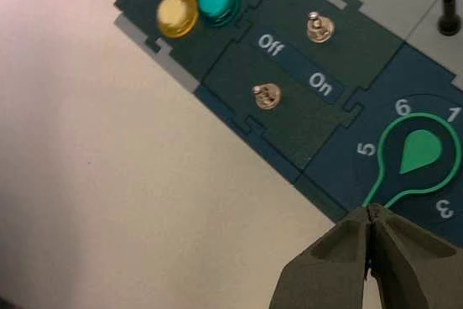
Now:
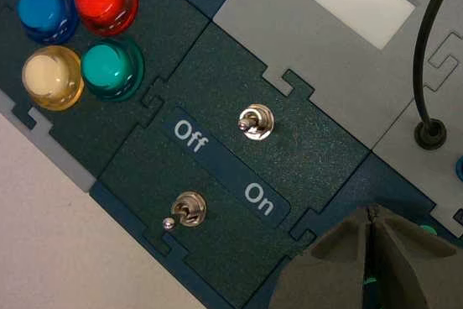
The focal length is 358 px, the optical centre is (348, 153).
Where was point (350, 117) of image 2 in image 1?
[389, 19]
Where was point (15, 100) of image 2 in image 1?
[147, 34]
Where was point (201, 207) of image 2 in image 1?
[276, 94]
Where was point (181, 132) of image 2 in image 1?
[264, 42]
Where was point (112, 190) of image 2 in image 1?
[211, 89]
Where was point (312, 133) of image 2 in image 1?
[360, 33]
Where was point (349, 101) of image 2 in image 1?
[388, 8]
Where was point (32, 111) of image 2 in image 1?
[159, 40]
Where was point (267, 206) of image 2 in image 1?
[326, 89]
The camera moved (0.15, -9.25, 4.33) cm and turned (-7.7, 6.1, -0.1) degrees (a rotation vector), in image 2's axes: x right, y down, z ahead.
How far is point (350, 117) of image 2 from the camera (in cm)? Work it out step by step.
Same point in image 1: (389, 19)
Lens distortion: small
With the camera's turn undone = (389, 19) rotated by (7.7, -6.1, 0.1) degrees = (352, -38)
Parallax in y = -38 - 117 = -155 px
Pixels from centre = -38 - 153 = -191 px
Depth = (focal length * move down - pixels from centre * move ahead) / parallax = (358 * (-9.25) - (-191) * 4.33) / (-155) = (-3311.5 - (-827.03)) / (-155) = -2484.47 / (-155) = 16.0 cm
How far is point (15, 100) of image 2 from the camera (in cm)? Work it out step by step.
Same point in image 1: (147, 34)
Lens distortion: small
With the camera's turn undone = (147, 34) rotated by (7.7, -6.1, 0.1) degrees = (79, -34)
Parallax in y = -34 - 100 = -134 px
Pixels from centre = -34 - 153 = -187 px
Depth = (focal length * move down - pixels from centre * move ahead) / parallax = (358 * (-9.25) - (-187) * 4.33) / (-134) = (-3311.5 - (-809.71)) / (-134) = -2501.79 / (-134) = 18.7 cm
